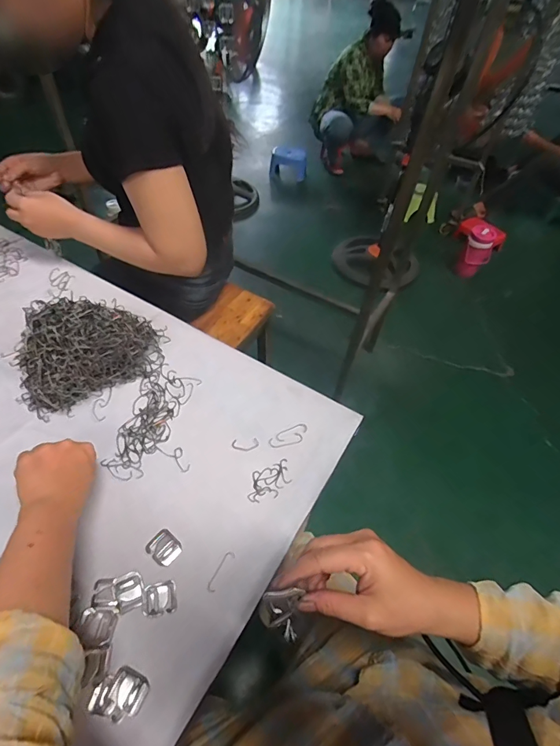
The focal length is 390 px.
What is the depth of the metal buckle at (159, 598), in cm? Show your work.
Edges: (160, 582), (160, 615)
Actual size ≈ 3.5 cm
Apparent size = 615 − 582 = 33 px
Depth = focal length × actual size / apparent size = 390 × 3.5 / 33 = 41.4 cm
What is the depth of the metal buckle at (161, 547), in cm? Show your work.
Edges: (152, 559), (175, 537)
Actual size ≈ 3.7 cm
Apparent size = √((175 − 152)² + (559 − 537)²) = 32 px
Depth = focal length × actual size / apparent size = 390 × 3.7 / 32 = 45.1 cm
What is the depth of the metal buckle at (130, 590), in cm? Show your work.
Edges: (129, 572), (129, 611)
Actual size ≈ 4.2 cm
Apparent size = 611 − 572 = 39 px
Depth = focal length × actual size / apparent size = 390 × 4.2 / 39 = 42.0 cm
